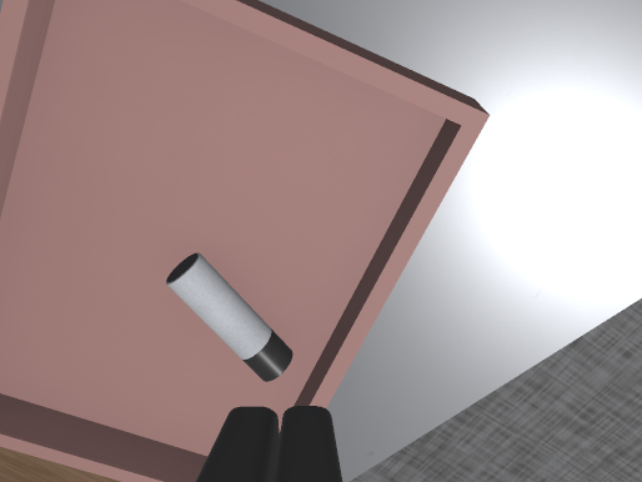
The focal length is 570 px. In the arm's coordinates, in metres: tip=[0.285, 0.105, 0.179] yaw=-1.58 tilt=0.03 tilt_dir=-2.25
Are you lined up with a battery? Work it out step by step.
Battery: pixel (230, 316)
Spot straight below the gripper: (309, 171)
Gap right in the picture ≈ -0.028 m
Gap up in the picture ≈ -0.046 m
Picture right, in the arm's axes = (cos(yaw), sin(yaw)) = (cos(-1.58), sin(-1.58)) = (-0.009, -1.000)
Picture up, in the arm's axes = (-sin(yaw), cos(yaw)) = (1.000, -0.009)
Move = gap right × picture right + gap up × picture up = -0.028 × (-0.009, -1.000) + (-0.046) × (1.000, -0.009) = (-0.046, 0.028) m
Target = tip + move = (0.285, 0.105) + (-0.046, 0.028) = (0.239, 0.133) m
Length of the move = √((-0.046)² + 0.028²) = 0.054 m
Lined up (within 0.02 m)? 0.054 ≥ 0.02, so no
